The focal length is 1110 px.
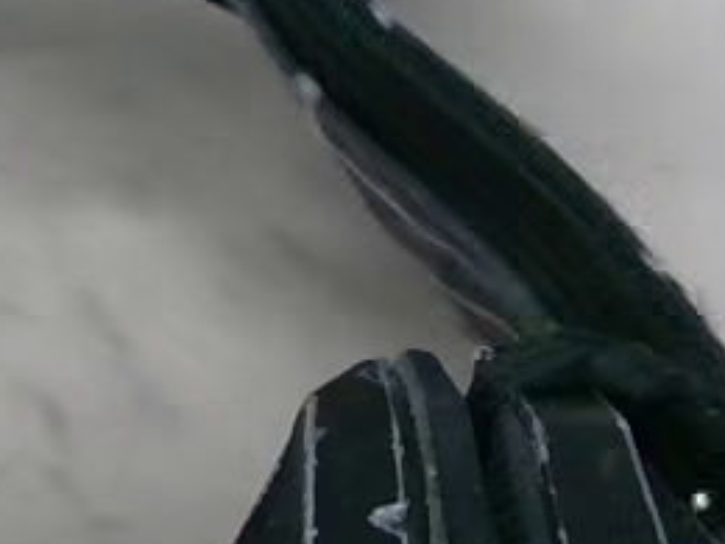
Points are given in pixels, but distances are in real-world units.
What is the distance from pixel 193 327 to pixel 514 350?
124mm

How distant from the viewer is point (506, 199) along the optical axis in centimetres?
11.1

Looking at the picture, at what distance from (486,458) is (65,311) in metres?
0.134

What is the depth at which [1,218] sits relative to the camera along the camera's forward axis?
19.9 centimetres

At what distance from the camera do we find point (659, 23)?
28.0 centimetres

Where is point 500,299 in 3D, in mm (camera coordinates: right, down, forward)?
(14, 3, 111)

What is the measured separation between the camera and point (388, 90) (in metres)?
0.116

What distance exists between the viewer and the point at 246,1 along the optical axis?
118 millimetres

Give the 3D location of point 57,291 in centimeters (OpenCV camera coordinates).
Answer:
(-5.5, 0.4, 19.7)

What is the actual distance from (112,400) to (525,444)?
130 mm

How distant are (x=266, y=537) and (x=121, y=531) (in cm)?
12.2

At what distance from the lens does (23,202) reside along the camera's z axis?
0.662 feet

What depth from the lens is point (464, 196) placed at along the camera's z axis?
0.113 m

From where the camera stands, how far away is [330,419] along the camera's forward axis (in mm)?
78

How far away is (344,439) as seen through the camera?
0.076 m

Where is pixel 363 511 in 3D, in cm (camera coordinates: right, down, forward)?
(0.0, 1.5, 6.9)
